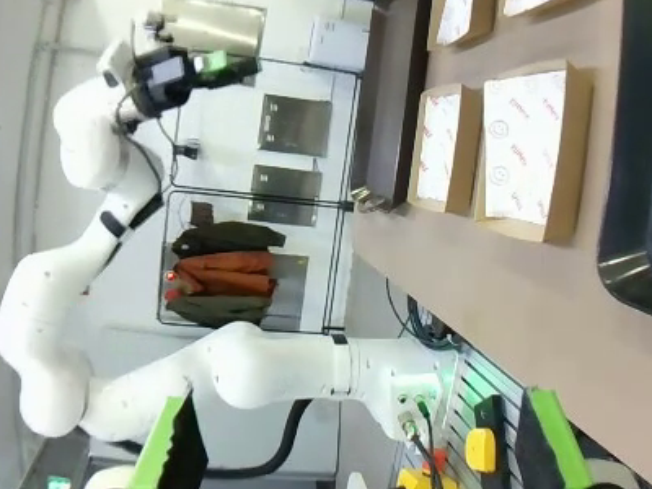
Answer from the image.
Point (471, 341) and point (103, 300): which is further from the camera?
Looks like point (103, 300).
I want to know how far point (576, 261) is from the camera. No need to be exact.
Roughly 0.4 m from the viewpoint.
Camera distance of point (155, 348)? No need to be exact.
The depth is 4.3 m.
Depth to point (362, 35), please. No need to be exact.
Roughly 4.3 m from the viewpoint.
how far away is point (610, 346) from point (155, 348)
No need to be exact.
It's about 4.2 m.
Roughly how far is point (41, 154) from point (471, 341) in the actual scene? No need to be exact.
~4.2 m
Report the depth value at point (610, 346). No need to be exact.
I'd estimate 0.4 m.
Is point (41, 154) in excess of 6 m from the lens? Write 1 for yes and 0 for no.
0
